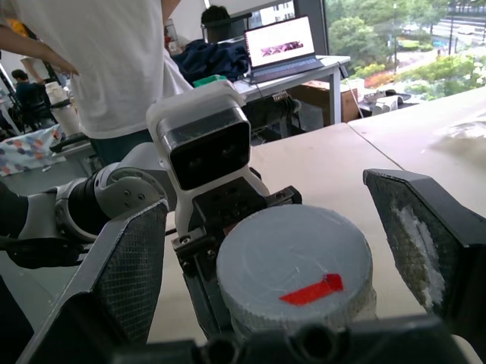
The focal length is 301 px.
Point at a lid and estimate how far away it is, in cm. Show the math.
Location: (291, 262)
Edges: (218, 276), (372, 260)
Apparent size = √((372 - 218)² + (276 - 260)²) = 155 px
Real size ≈ 4.0 cm
Depth = focal length · real size / apparent size = 301 · 4.0 / 155 = 7.8 cm
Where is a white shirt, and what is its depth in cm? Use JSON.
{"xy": [90, 68], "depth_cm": 91.5}
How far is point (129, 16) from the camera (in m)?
0.90
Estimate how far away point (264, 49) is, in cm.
144.9
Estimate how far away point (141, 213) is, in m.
0.09
